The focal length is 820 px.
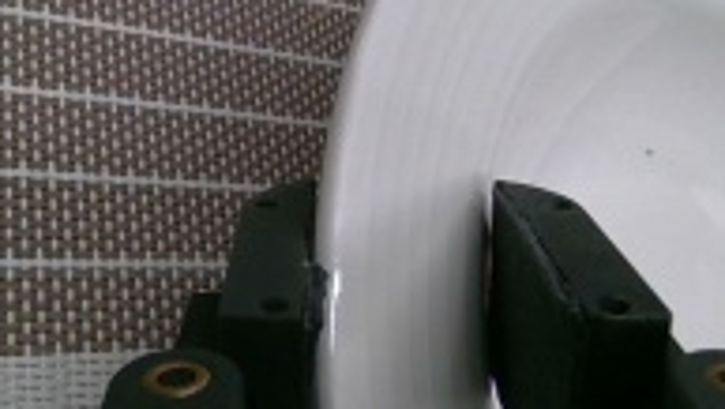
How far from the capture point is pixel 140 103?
124 mm

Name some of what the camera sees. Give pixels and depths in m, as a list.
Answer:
- round white ceramic plate (700, 95): 0.174 m

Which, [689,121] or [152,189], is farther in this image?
[689,121]

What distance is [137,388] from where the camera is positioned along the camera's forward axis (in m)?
0.068

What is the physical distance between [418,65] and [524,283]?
29 mm

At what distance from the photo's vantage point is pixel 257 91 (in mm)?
137

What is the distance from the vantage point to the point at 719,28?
17.0 cm

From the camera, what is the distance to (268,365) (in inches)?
2.97

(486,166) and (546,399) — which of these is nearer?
(546,399)

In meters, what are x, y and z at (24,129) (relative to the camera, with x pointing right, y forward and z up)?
(-0.047, 0.112, 0.010)

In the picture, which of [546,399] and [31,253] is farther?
[31,253]

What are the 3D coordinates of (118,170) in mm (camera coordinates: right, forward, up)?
(-36, 118, 5)

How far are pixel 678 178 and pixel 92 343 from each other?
0.124 meters

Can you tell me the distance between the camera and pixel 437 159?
0.096 meters

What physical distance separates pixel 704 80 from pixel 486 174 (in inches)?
3.74

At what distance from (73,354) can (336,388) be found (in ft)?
0.139

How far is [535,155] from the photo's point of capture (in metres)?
0.141

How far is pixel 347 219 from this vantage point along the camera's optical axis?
87 mm
